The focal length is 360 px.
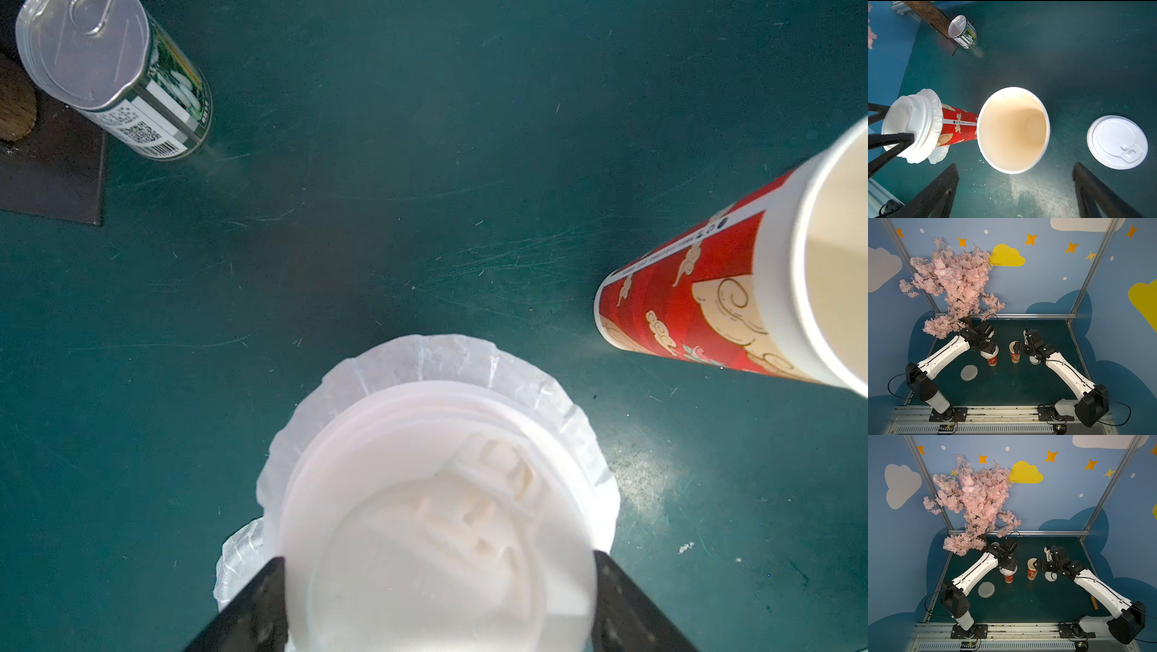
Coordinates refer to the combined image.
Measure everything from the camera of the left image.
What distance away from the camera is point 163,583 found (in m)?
0.278

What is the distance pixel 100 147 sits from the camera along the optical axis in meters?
0.278

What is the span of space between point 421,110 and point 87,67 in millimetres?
198

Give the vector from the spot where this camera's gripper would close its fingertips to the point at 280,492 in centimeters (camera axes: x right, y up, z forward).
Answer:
(-4.5, 1.2, 0.9)

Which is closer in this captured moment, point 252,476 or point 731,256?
point 731,256

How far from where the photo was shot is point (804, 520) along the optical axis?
10.79 inches

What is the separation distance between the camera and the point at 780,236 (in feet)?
0.368

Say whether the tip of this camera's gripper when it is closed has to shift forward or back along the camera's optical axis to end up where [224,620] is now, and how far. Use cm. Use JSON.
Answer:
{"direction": "back", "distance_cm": 2.4}

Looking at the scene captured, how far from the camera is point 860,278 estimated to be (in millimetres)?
110

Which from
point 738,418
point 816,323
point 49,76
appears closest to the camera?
point 816,323

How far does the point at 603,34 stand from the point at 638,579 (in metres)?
0.387

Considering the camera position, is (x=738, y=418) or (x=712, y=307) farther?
(x=738, y=418)

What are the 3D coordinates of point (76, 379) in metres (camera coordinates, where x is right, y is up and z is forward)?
(-0.276, -0.038, 0.281)

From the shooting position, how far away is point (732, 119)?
0.909 ft

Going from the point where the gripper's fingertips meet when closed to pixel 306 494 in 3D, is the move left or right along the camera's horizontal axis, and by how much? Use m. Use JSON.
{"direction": "left", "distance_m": 0.033}

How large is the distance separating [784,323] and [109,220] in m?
0.398

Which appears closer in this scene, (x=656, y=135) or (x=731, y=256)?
(x=731, y=256)

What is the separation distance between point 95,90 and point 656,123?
36.4 centimetres

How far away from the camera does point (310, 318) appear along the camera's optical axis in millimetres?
278

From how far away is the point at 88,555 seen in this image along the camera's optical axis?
279 mm

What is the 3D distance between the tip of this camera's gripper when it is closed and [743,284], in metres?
0.132

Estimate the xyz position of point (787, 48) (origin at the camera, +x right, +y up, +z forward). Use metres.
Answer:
(0.257, 0.188, 0.277)

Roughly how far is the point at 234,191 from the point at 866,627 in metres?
0.589

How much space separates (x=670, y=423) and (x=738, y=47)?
26.3 centimetres

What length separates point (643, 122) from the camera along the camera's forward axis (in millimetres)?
278

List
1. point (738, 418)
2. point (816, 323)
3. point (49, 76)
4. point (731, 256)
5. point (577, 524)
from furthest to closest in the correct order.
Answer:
point (738, 418), point (49, 76), point (731, 256), point (816, 323), point (577, 524)

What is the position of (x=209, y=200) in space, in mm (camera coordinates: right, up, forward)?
(-168, 87, 280)
